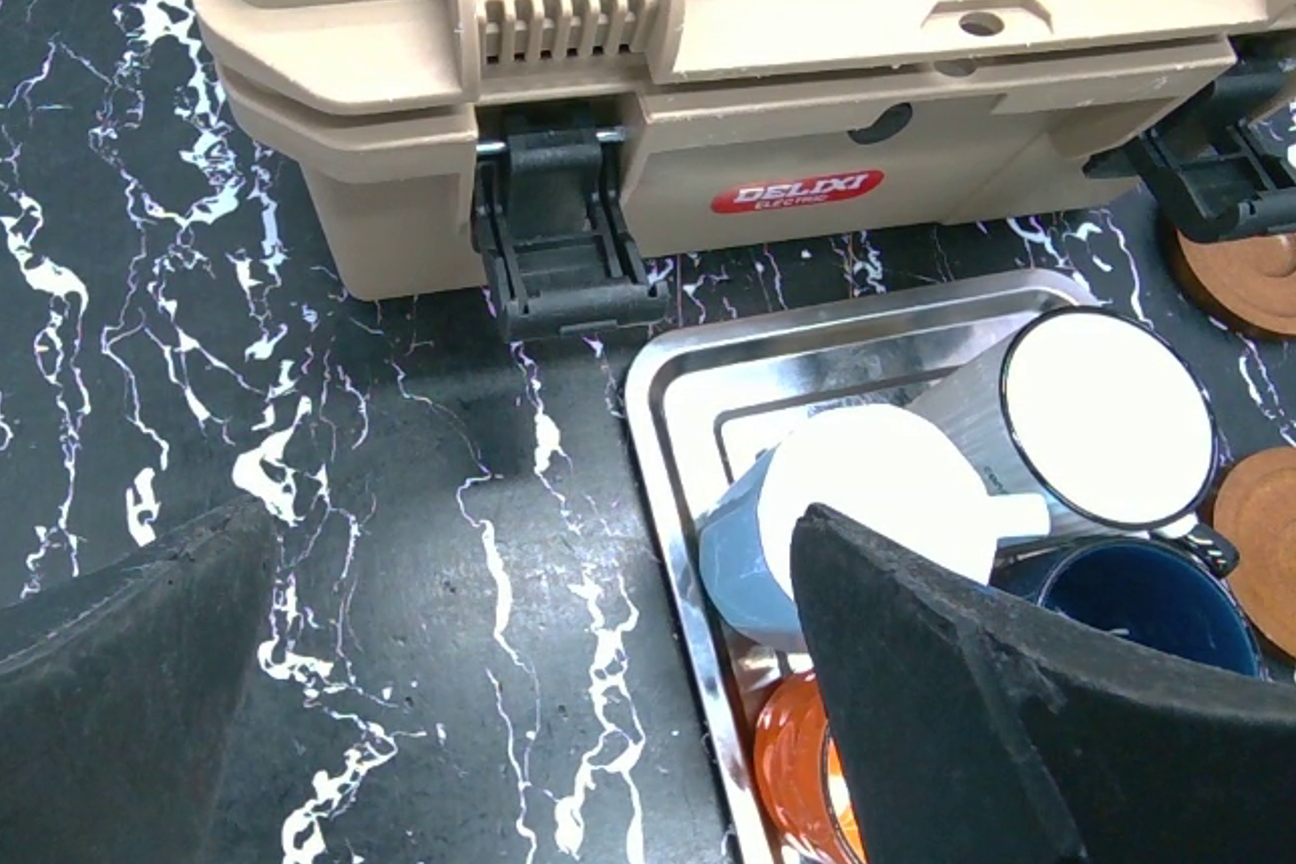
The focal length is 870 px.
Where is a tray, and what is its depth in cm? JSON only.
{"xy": [728, 382], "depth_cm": 41.5}
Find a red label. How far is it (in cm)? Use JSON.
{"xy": [758, 197], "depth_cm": 37.4}
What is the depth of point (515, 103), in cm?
25.8
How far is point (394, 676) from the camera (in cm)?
36.2
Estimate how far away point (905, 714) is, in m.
0.109
